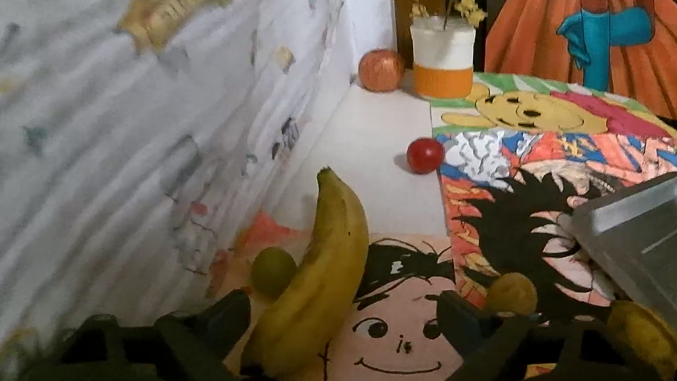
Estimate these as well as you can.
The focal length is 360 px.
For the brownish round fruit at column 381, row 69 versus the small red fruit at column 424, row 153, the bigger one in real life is the brownish round fruit.
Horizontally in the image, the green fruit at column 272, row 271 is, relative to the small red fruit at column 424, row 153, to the left.
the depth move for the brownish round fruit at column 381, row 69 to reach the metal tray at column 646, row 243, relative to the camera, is closer
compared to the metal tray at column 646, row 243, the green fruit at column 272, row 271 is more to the left in this shot.
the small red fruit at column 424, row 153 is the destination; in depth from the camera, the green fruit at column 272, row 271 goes farther
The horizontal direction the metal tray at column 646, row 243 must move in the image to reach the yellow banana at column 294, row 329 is left.
